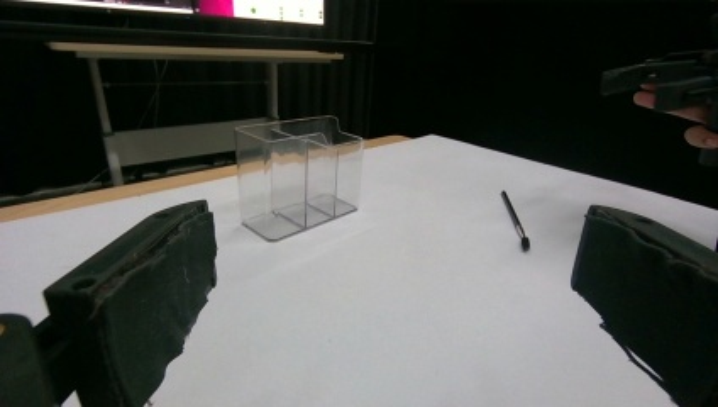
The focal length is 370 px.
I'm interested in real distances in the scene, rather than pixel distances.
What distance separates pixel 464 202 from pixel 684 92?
0.799ft

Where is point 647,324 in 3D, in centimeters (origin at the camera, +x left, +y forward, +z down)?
(-5.4, 6.8, 2.2)

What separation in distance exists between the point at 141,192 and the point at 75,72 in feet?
5.859

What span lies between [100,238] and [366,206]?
0.915 ft

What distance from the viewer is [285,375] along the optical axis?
8.69 inches

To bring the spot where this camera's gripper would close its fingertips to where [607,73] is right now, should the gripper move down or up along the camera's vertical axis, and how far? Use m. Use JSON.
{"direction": "up", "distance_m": 0.149}

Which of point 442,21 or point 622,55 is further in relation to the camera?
point 442,21

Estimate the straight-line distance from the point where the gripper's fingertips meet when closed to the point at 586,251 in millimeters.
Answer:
52

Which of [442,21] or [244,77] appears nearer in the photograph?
[442,21]

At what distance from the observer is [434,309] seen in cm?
28.7

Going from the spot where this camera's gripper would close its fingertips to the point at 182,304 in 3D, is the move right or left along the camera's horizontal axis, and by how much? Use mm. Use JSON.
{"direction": "left", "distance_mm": 47}

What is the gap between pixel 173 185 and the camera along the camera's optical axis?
20.43 inches

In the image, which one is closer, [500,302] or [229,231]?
[500,302]

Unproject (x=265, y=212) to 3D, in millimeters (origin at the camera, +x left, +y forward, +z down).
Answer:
(91, 354, 8)

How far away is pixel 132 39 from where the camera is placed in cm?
96.8

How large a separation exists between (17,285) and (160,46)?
946 mm

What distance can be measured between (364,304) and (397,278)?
0.047 metres

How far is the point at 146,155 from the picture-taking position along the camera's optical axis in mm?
1642

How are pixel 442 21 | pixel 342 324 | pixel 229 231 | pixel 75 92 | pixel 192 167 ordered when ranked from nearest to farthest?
pixel 342 324, pixel 229 231, pixel 442 21, pixel 75 92, pixel 192 167

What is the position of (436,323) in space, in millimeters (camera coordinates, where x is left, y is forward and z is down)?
(-57, 272, 88)

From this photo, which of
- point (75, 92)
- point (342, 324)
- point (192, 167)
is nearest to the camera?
point (342, 324)

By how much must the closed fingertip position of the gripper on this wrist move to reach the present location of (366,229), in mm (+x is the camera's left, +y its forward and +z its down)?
(1, 287, 20)

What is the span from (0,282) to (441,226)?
0.394 metres

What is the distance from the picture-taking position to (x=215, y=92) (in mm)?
2006

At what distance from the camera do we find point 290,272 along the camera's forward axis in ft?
1.045

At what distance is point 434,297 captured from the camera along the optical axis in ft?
0.984

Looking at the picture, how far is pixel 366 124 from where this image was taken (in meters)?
3.002
